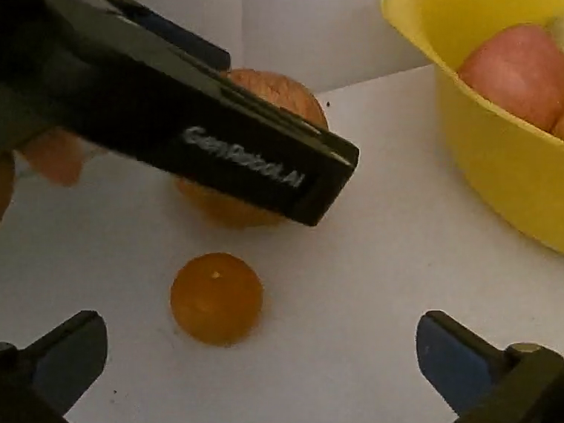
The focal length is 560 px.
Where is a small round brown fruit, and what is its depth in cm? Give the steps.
Pixel: (217, 295)
Opposite edges: (175, 278), (257, 319)
Span in pixels = sqrt((257 - 175)^2 + (319 - 278)^2) = 92 px
Real span: about 2.9 cm
Distance from the camera = focal length * real span / span in pixels = 560 * 2.9 / 92 = 17.7 cm
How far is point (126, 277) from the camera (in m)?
0.190
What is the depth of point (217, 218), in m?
0.201
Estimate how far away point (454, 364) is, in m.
0.101
